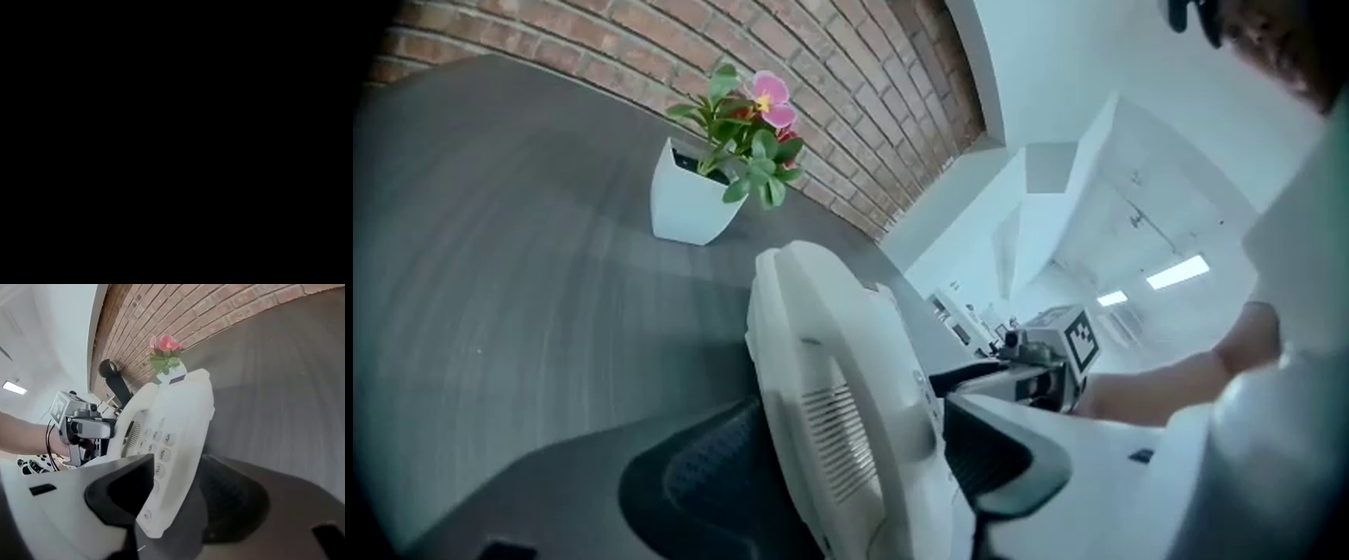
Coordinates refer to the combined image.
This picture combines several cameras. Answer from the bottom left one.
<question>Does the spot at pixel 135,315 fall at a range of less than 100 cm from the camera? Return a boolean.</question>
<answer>True</answer>
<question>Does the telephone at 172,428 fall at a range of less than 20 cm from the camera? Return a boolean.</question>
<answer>True</answer>
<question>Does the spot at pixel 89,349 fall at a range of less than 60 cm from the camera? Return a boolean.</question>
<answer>False</answer>
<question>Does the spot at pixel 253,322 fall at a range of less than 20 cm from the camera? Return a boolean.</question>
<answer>False</answer>
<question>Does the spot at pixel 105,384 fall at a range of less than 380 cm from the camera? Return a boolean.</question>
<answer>True</answer>
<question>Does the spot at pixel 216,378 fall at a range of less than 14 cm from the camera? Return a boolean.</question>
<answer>False</answer>
